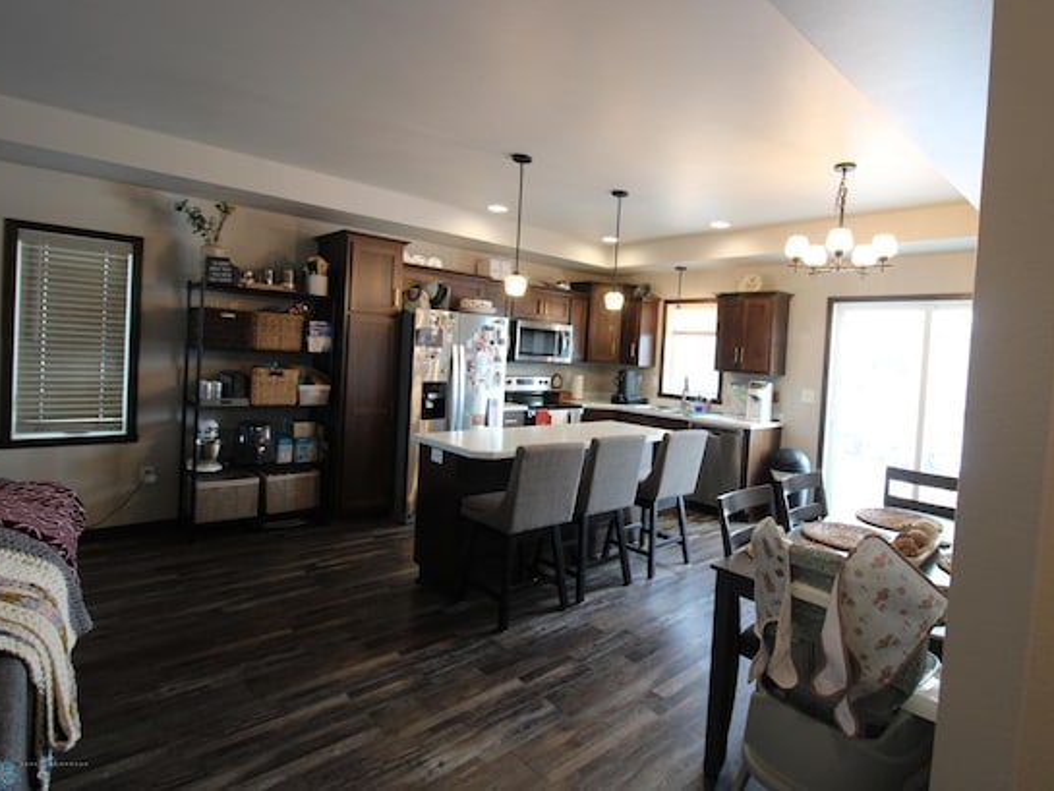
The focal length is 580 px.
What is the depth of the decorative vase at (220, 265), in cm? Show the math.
Edge pixels: (219, 242), (219, 283)
Actual size ≈ 30.0 cm
Apparent size = 283 − 242 = 41 px
Depth = focal length × actual size ÷ apparent size = 580 × 30.0 ÷ 41 = 424.4 cm
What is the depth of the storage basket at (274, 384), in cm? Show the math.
Edge pixels: (250, 386), (298, 386)
Actual size ≈ 37.7 cm
Apparent size = 298 − 250 = 48 px
Depth = focal length × actual size ÷ apparent size = 580 × 37.7 ÷ 48 = 455.5 cm
